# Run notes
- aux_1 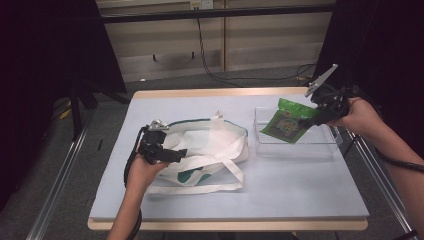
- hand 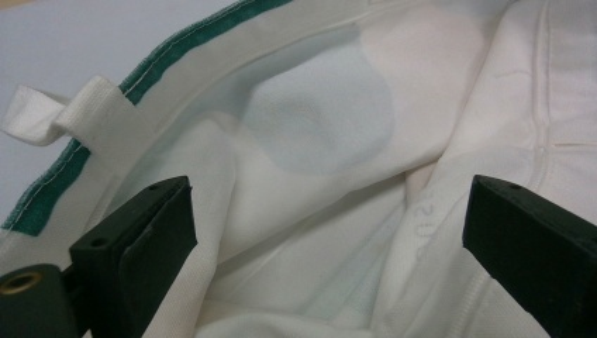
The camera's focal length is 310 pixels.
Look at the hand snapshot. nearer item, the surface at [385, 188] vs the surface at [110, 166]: the surface at [110, 166]
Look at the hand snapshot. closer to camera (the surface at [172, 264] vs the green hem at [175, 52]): the surface at [172, 264]
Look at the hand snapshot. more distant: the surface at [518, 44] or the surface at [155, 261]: the surface at [518, 44]
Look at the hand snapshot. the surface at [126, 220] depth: 2.7 in
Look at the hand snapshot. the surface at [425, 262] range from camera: 5.1 in
